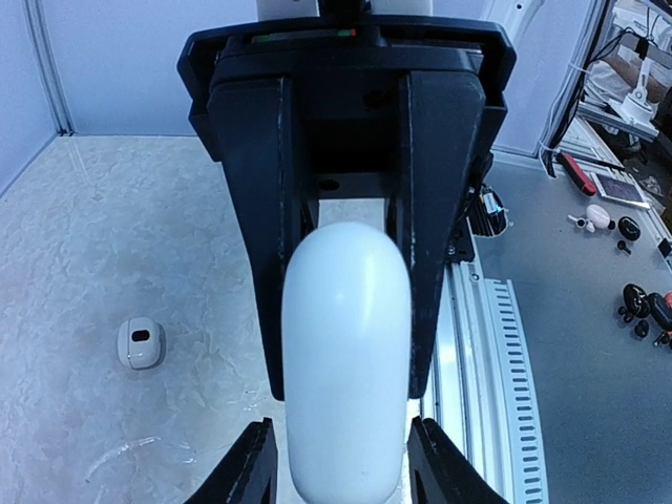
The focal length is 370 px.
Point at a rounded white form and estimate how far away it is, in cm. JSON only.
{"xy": [347, 293], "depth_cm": 6.5}
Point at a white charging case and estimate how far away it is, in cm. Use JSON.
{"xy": [139, 341], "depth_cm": 31.9}
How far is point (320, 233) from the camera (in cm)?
7.2
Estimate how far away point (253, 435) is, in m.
0.082
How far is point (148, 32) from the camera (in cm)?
52.0
